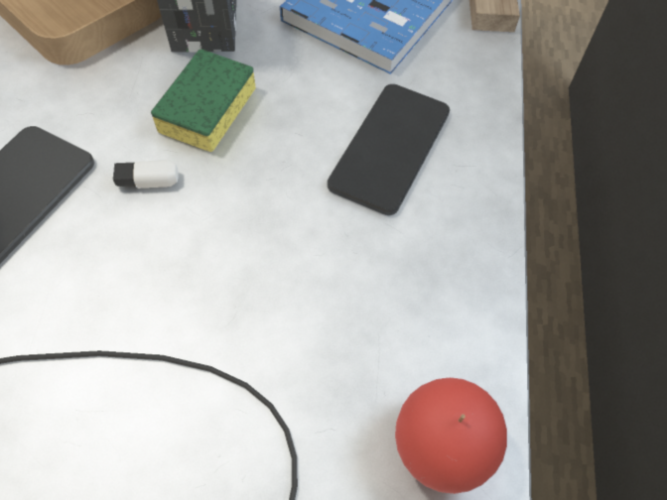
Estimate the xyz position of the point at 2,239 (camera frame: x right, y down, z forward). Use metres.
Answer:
(-0.269, -0.009, 0.537)

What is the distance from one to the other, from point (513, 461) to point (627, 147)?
0.99 meters

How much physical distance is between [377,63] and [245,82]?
5.47 inches

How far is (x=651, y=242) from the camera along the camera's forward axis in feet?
3.59

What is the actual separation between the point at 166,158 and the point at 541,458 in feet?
3.25

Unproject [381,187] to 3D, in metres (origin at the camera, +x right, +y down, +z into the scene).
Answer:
(0.043, -0.056, 0.568)

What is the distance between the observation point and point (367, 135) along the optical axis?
597 mm

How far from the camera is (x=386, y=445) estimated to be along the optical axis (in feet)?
1.52

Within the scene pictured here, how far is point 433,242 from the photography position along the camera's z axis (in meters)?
0.55

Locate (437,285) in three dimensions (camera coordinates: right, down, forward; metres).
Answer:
(0.087, 0.029, 0.529)

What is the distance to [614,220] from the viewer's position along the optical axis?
4.193 feet

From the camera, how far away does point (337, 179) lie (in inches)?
22.52

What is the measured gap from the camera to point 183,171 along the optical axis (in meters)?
0.58

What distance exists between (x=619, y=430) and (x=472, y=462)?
87.5 centimetres

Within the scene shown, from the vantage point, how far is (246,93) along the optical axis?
61.7cm

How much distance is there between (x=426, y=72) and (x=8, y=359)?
1.496ft

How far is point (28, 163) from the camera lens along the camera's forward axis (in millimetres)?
576
